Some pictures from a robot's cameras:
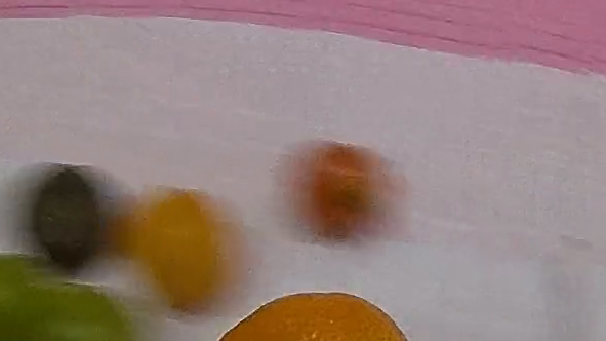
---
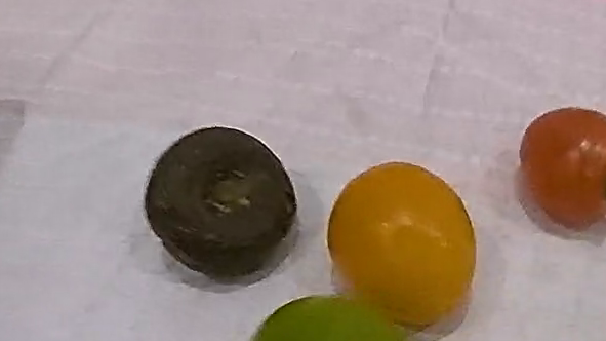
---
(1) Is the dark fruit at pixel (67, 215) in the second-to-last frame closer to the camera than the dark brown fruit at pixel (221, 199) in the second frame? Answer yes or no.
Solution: no
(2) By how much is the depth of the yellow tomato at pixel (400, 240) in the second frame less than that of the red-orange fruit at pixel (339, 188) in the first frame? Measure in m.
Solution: 0.070 m
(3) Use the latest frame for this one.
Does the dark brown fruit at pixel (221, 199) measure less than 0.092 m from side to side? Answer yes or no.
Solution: yes
